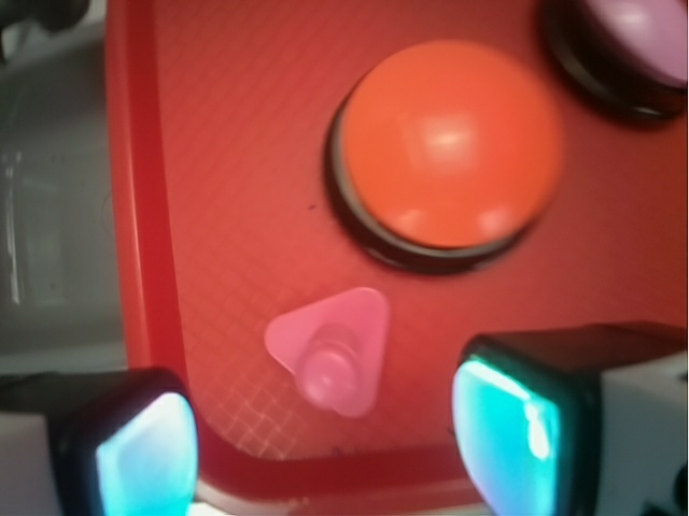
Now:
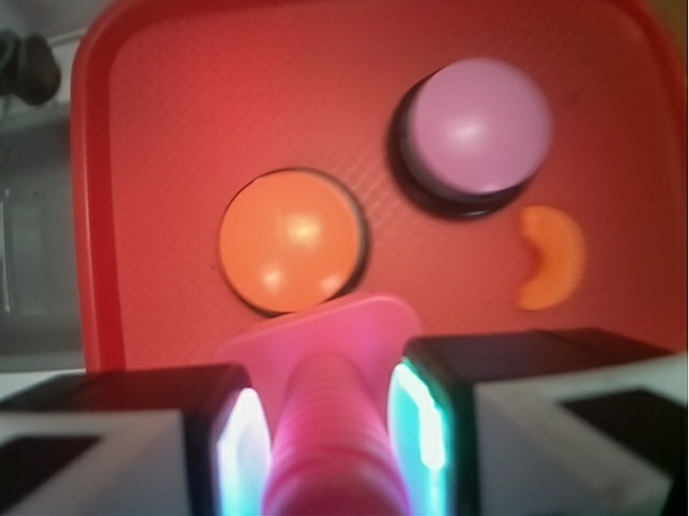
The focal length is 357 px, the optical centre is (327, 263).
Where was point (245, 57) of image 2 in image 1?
out of view
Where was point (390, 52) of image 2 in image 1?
out of view
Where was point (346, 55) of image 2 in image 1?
out of view
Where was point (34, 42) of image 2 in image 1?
out of view
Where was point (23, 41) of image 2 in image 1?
out of view
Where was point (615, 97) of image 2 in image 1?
out of view
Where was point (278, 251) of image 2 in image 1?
[440, 146]
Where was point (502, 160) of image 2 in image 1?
out of view
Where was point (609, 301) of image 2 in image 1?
out of view
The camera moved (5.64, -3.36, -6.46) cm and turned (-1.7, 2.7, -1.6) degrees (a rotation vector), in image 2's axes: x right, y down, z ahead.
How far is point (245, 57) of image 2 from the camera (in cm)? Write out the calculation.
In image 1: out of view, so can't triangulate
Estimated depth ≈ 21.8 cm
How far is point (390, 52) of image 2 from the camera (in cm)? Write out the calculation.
In image 1: out of view, so can't triangulate
Estimated depth ≈ 21.5 cm
